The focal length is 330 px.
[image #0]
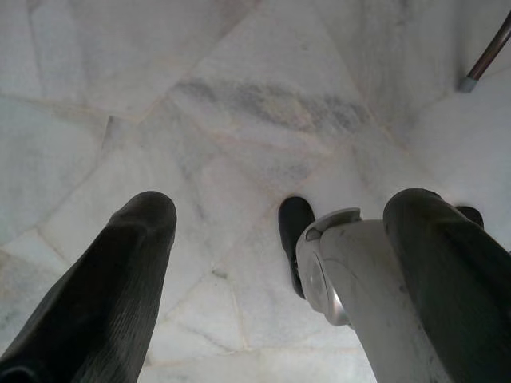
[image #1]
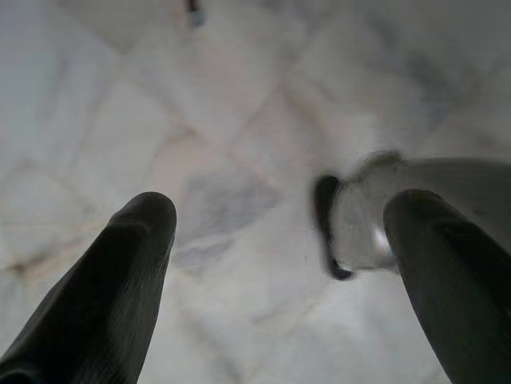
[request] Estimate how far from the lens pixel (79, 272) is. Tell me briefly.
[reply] The z-distance from the camera to pixel (79, 272) is 6 centimeters.
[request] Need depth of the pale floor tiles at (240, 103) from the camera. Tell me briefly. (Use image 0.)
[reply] The pale floor tiles at (240, 103) has a depth from the camera of 59 centimeters.
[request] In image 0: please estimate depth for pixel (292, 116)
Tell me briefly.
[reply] Pixel (292, 116) sits 59 centimeters from the camera.
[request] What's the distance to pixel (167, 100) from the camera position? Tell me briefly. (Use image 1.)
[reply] Pixel (167, 100) is at a depth of 58 centimeters.
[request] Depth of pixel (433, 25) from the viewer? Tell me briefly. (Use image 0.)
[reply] The distance between the lens and pixel (433, 25) is 59 centimeters.
